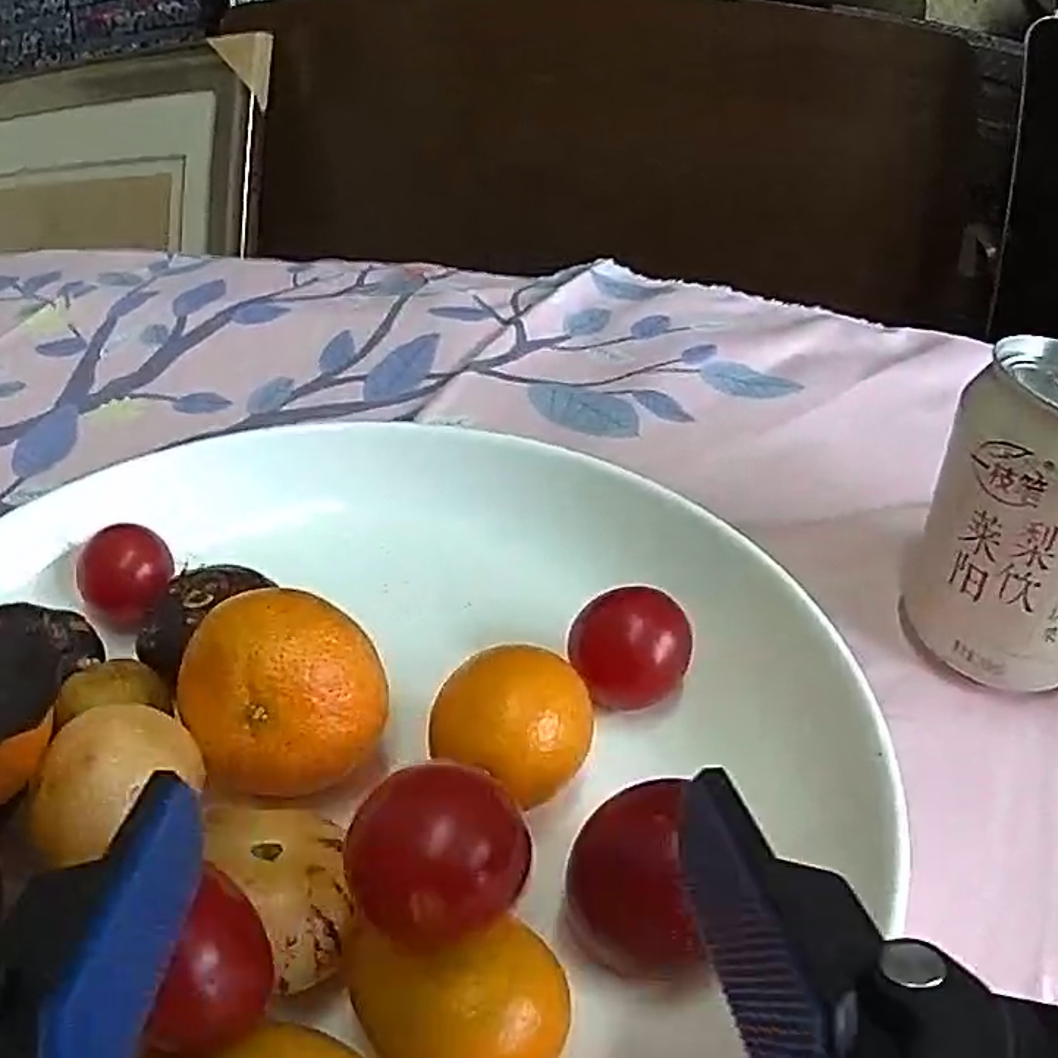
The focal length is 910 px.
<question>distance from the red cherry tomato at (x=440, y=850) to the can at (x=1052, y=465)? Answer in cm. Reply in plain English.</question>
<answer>A string stretched from the red cherry tomato at (x=440, y=850) to the can at (x=1052, y=465) would measure 17.3 cm.</answer>
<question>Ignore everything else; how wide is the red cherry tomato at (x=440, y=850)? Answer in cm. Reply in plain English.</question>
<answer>The physical width of the red cherry tomato at (x=440, y=850) comes out to 2.8 cm.</answer>
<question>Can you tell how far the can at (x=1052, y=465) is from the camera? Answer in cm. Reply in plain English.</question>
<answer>The distance between the lens and the can at (x=1052, y=465) is 18.5 cm.</answer>
